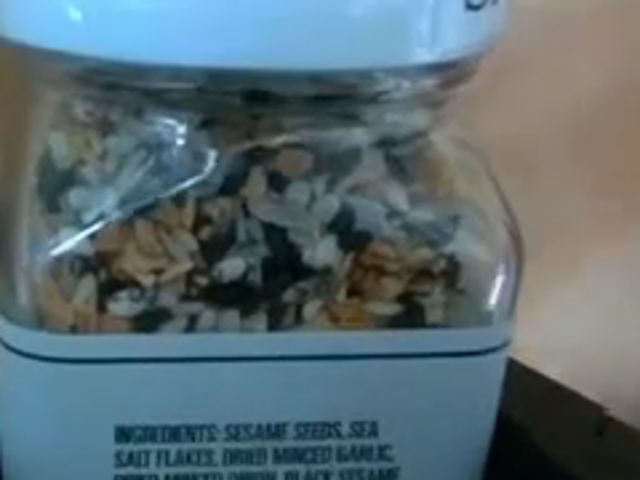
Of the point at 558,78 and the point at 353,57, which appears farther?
the point at 558,78

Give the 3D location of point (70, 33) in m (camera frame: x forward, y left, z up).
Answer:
(0.058, 0.017, 0.014)

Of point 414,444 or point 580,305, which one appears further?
point 580,305

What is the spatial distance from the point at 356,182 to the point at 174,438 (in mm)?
24

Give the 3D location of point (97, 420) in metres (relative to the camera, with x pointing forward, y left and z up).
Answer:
(0.065, 0.017, -0.014)

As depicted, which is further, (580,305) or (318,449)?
(580,305)

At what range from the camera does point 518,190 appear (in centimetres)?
14.1

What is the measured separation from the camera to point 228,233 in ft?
0.208

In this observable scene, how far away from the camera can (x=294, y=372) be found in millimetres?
67

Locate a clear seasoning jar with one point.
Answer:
[249,284]

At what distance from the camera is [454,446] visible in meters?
0.074

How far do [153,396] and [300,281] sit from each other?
1.4 cm

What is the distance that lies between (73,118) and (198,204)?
1.2 cm

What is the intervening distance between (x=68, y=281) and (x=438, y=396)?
3.0 centimetres

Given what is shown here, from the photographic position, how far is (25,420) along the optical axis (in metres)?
0.065

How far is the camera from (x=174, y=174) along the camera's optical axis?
62mm

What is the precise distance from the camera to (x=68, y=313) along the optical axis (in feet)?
0.206

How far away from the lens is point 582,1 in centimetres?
13.3
